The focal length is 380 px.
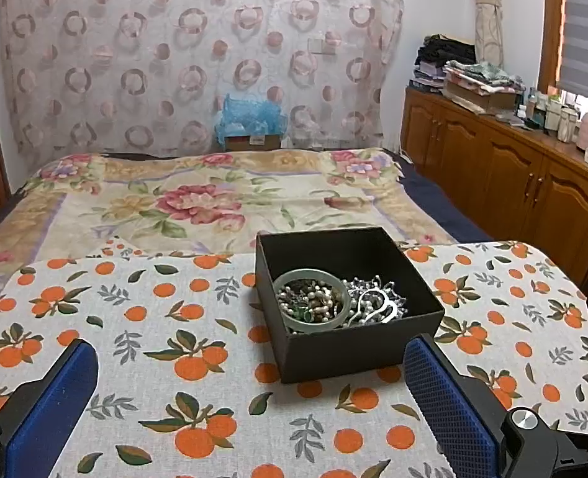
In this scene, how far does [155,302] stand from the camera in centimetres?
34.0

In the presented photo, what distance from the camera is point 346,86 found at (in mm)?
2101

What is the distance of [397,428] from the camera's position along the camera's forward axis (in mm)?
249

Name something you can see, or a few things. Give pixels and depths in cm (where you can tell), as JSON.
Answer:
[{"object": "jade bangle", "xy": [314, 301]}, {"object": "black box", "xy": [348, 301], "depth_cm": 32.5}]

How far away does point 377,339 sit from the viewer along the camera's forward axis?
272 millimetres

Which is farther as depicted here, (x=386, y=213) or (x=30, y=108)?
(x=30, y=108)

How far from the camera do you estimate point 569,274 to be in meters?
1.206

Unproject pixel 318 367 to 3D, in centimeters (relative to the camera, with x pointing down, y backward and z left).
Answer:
(9.5, -27.3, -1.9)

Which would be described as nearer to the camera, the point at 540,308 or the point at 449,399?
the point at 449,399

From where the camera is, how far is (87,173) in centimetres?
121.1

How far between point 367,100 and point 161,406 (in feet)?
7.246

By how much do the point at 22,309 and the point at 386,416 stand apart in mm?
346

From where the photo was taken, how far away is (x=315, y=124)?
2.186 m

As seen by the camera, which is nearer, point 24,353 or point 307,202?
point 24,353

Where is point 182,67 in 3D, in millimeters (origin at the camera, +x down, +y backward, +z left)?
(-935, -1862, 589)

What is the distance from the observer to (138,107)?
190.0cm

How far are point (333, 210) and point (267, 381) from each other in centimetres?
91.7

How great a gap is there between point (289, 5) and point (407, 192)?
1.281 m
